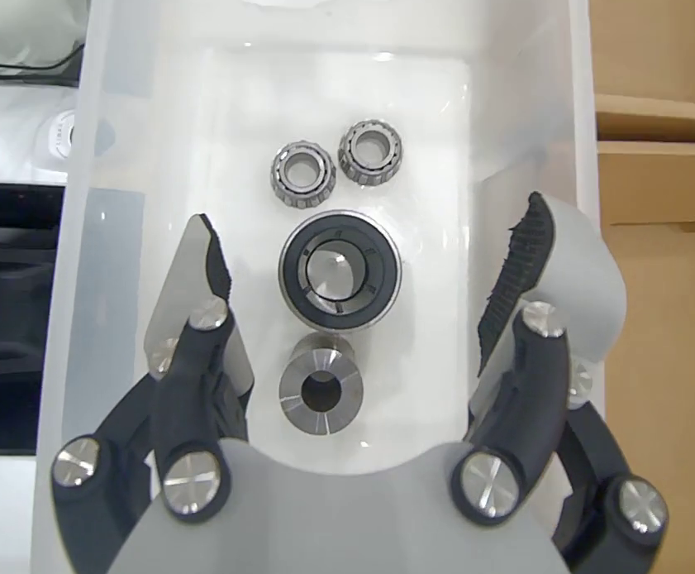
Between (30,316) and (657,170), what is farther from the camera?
(30,316)

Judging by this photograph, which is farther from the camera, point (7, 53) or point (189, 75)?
point (7, 53)

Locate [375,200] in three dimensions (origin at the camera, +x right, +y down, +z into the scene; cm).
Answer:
(1.5, -5.1, 23.4)

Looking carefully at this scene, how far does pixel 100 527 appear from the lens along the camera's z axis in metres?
0.074

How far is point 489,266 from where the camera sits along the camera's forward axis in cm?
22.6

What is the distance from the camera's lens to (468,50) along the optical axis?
0.221 metres

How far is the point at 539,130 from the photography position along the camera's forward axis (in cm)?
16.5

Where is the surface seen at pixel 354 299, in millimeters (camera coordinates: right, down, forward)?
(2, 6, 173)

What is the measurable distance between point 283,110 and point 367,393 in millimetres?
175

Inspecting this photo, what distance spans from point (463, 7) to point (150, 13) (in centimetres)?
16.0

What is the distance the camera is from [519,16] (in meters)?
0.171

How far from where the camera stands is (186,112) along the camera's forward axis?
0.227 m

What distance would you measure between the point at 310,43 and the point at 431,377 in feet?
0.708

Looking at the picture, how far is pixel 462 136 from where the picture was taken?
23.2 cm

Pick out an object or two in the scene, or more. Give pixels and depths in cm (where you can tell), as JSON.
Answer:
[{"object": "clear plastic bin", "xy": [572, 64]}, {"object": "steel collet", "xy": [320, 388], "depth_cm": 18.9}, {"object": "large black-ringed bearing", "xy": [342, 269], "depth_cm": 17.7}]

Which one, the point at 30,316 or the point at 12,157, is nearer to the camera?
the point at 12,157

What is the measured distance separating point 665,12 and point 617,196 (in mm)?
162

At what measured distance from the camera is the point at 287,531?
0.201 ft
